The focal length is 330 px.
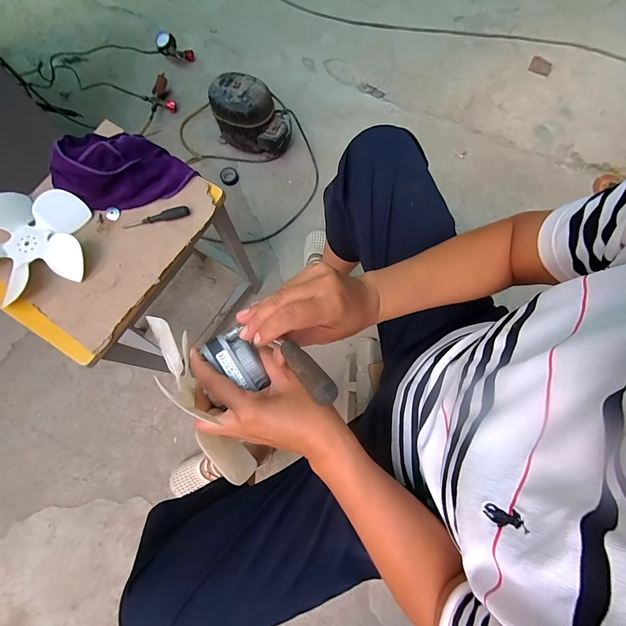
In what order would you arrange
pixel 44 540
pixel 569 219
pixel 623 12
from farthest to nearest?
pixel 623 12 > pixel 44 540 > pixel 569 219

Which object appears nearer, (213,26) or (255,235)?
(255,235)

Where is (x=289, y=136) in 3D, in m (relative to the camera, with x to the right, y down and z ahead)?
(-0.071, -0.525, 0.972)

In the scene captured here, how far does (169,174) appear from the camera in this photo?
0.517 m

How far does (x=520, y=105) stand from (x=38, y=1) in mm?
1720

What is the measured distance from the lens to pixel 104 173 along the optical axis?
47.6 centimetres

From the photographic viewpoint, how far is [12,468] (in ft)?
2.696

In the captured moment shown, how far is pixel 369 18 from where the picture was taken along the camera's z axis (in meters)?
1.133

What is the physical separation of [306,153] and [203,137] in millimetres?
348

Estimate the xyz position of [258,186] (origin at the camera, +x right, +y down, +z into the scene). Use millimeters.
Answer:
(-169, -394, 1021)

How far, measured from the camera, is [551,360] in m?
0.222

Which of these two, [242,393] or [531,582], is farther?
[242,393]

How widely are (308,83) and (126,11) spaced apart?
2.282 feet

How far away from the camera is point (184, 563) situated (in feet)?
1.195

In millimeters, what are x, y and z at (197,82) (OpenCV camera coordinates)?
(-394, -784, 1111)

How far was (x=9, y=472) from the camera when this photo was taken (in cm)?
81.9

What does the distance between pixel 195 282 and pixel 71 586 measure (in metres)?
0.784

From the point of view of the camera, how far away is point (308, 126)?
1045 millimetres

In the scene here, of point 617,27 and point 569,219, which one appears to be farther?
point 617,27

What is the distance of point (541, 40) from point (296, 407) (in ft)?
4.877

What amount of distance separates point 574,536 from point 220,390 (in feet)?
0.827

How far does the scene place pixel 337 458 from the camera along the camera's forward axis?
11.43 inches

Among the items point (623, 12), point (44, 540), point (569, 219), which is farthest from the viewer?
point (623, 12)
